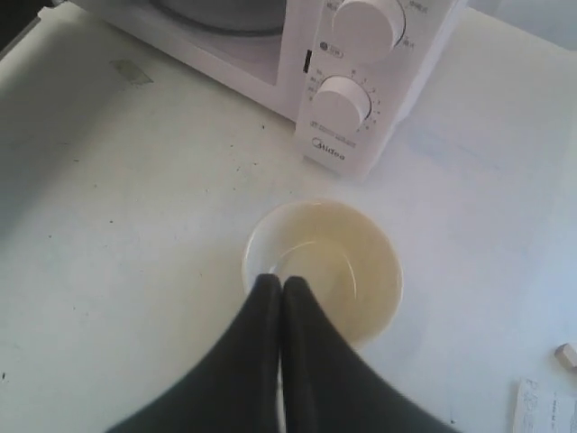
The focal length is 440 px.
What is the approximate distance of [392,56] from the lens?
0.305 meters

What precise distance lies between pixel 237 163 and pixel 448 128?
0.825 feet

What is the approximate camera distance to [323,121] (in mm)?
389

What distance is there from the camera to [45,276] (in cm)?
37.8

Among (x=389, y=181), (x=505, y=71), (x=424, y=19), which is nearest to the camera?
(x=424, y=19)

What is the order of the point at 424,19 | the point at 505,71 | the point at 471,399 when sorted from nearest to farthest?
the point at 424,19 → the point at 471,399 → the point at 505,71

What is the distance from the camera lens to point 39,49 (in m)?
0.514

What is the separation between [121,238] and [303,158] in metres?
0.198

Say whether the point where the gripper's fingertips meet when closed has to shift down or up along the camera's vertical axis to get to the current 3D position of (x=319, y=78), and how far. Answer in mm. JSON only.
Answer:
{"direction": "up", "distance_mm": 127}

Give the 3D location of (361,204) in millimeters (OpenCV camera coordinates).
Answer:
(75, 7, 452)

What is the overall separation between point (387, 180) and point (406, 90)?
0.521 feet

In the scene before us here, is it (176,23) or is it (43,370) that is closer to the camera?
(43,370)

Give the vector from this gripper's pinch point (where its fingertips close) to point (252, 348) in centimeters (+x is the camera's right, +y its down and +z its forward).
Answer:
(-0.6, -0.4, -3.8)

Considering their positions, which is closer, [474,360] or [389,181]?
[474,360]

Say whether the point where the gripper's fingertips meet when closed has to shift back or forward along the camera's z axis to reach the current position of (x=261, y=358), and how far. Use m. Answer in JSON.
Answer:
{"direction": "back", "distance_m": 0.041}

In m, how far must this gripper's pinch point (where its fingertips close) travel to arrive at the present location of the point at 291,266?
0.277

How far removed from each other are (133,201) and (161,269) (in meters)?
0.076

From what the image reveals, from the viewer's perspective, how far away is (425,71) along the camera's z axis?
341mm

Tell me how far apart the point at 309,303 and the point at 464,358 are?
1.082 feet

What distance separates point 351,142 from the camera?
399 mm

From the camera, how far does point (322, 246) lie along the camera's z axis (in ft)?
1.329

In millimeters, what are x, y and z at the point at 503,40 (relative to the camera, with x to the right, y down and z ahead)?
(301, -219, 625)

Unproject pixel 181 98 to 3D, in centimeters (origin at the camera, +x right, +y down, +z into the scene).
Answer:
(-11.9, -11.0, 50.0)

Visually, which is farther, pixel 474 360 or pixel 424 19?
pixel 474 360

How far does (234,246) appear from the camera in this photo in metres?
0.411

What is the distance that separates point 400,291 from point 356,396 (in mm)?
292

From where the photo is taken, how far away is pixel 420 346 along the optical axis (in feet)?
1.245
